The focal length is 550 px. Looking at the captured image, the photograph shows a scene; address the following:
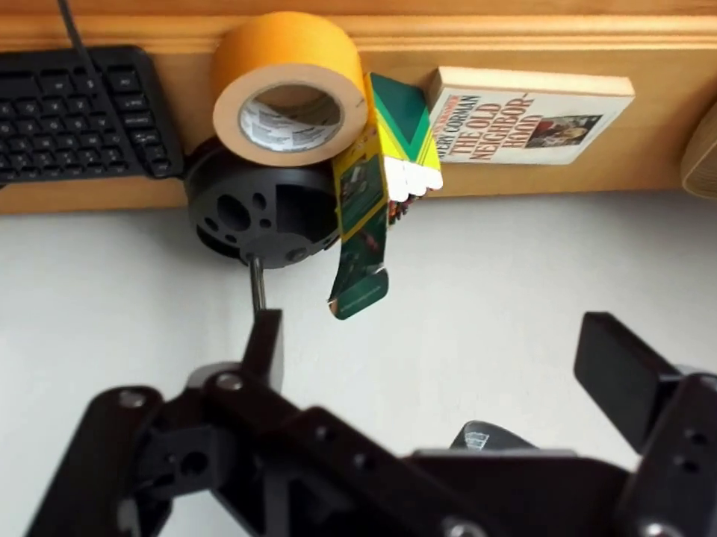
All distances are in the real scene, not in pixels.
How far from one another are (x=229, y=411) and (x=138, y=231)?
552 millimetres

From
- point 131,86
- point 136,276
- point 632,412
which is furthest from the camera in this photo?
point 136,276

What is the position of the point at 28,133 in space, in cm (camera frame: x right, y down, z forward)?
(-26.3, -10.8, 42.3)

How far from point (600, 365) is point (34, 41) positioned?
41.8 cm

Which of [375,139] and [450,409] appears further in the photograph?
[450,409]

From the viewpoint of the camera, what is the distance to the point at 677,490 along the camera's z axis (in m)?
0.080

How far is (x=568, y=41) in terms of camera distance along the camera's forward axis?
0.457 metres

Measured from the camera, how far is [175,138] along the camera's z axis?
1.496 ft

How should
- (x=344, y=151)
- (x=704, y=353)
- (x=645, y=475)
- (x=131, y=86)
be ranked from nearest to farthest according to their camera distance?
(x=645, y=475) < (x=131, y=86) < (x=344, y=151) < (x=704, y=353)

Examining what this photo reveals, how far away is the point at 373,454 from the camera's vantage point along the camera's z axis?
0.087m

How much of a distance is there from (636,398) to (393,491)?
0.083 meters

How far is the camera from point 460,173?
0.596 m

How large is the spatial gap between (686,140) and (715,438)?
1.962 feet

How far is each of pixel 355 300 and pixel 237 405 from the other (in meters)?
0.283

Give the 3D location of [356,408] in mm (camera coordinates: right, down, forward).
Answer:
(-3, 143, 561)

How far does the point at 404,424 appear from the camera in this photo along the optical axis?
0.562 m

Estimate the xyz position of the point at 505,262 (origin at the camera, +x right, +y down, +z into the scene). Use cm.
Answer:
(17.2, -0.7, 65.8)

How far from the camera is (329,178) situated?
494mm

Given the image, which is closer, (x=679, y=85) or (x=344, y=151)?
(x=344, y=151)

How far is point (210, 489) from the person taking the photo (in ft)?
0.375

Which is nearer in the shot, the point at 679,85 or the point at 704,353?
the point at 679,85

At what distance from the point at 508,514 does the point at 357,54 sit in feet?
1.295

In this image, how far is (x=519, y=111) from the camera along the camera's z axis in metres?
0.487
